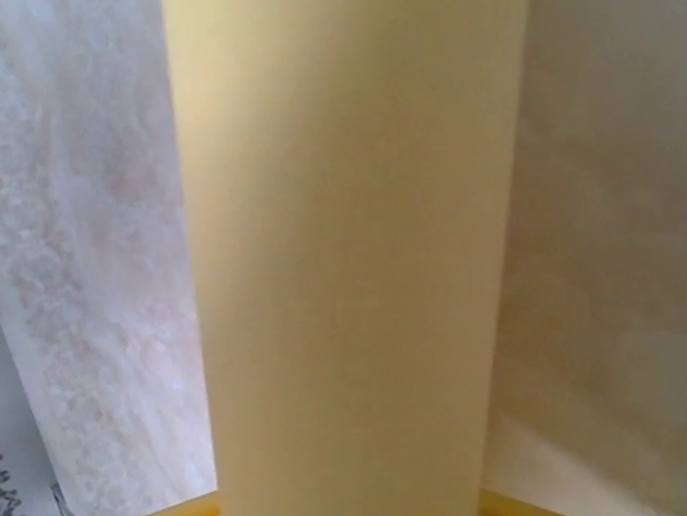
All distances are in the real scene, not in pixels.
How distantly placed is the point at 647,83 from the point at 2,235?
449 millimetres

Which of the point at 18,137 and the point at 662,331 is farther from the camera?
the point at 18,137

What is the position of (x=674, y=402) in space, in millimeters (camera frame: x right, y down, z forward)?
(47, 21, 82)

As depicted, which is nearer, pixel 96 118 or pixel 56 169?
pixel 96 118

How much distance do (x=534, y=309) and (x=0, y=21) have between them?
275 millimetres

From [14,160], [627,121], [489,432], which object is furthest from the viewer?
[14,160]

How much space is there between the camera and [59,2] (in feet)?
0.685

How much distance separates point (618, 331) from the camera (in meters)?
0.086

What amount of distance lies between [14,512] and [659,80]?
2.497 feet

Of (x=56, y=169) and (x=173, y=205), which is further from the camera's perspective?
(x=56, y=169)

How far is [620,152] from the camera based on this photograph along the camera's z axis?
7.8 centimetres

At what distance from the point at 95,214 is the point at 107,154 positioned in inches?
1.62

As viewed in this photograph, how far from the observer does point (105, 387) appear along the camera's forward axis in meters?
0.328

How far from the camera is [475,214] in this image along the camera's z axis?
0.050 meters

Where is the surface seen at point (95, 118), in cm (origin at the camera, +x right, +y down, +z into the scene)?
(-8.9, -5.0, 21.5)

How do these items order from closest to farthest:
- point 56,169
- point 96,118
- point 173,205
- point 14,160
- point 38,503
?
1. point 173,205
2. point 96,118
3. point 56,169
4. point 14,160
5. point 38,503

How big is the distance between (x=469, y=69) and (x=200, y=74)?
0.021 metres

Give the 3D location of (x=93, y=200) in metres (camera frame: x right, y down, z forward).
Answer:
(-0.103, -0.023, 0.245)

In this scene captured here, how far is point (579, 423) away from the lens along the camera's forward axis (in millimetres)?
95

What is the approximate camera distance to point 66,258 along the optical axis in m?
0.306

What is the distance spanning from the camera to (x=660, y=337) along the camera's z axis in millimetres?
81

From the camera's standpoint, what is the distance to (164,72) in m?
0.167
